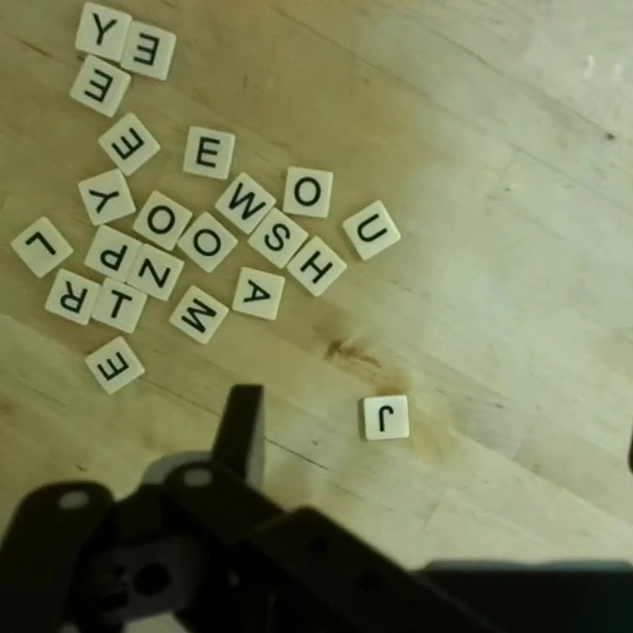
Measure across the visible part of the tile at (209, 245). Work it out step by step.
True span: about 1.9 cm
Opposite edges: (189, 226), (223, 258)
Span in pixels = sqrt((223 - 189)^2 + (258 - 226)^2) = 47 px
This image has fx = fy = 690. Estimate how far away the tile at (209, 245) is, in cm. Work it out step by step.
Depth = focal length * true span / span in pixels = 690 * 1.9 / 47 = 27.9 cm
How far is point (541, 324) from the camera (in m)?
0.29
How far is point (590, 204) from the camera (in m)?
0.29
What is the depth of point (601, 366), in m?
0.30
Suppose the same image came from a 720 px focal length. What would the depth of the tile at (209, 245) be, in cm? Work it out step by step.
Depth = focal length * true span / span in pixels = 720 * 1.9 / 47 = 29.1 cm
